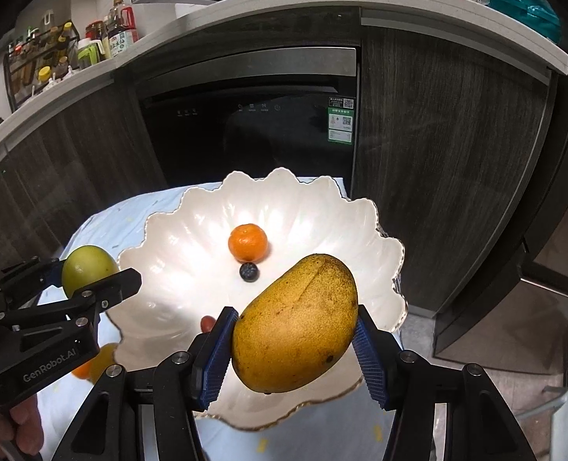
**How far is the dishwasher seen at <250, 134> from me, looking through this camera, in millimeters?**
About 476 mm.

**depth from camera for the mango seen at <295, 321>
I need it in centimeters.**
I'd estimate 9.2 cm.

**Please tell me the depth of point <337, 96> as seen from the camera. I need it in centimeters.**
Roughly 34.6 cm from the viewpoint.

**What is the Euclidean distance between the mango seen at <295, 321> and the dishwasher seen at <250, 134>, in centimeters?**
Estimated: 45.8 cm.

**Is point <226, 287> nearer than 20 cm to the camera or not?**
nope

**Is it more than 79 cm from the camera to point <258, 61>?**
nope

